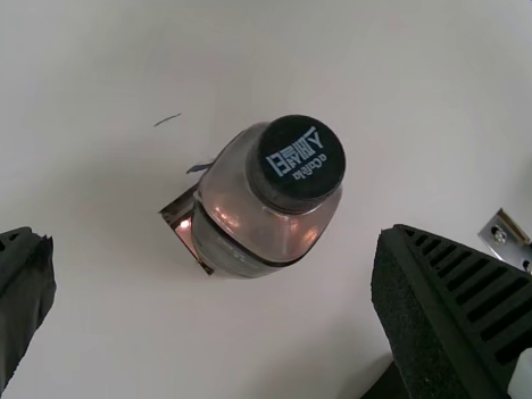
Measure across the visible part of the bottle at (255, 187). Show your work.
Physical size ≈ 6.3 cm
Endpoints: (216, 158), (320, 235)
Size in pixels = √((320 - 216)² + (235 - 158)²) = 129 px
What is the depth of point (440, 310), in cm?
8.4
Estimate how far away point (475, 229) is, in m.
0.378
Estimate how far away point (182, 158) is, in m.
0.343
